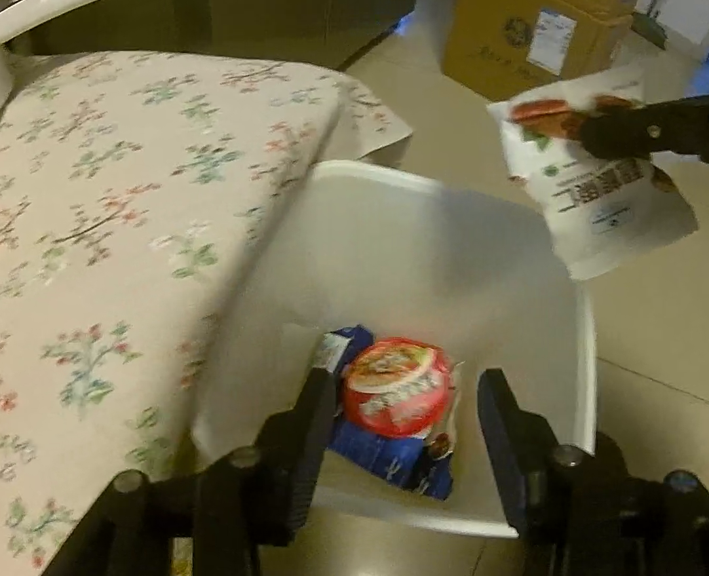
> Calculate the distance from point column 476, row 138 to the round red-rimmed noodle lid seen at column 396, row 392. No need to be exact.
About 55 cm.
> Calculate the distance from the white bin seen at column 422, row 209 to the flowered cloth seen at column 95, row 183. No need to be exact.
About 23 cm.
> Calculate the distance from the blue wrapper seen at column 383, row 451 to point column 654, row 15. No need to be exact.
About 266 cm.
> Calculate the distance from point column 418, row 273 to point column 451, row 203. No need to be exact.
About 9 cm.
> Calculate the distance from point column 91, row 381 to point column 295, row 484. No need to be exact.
About 12 cm.
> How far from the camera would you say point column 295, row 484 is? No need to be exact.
It's 8 cm away.
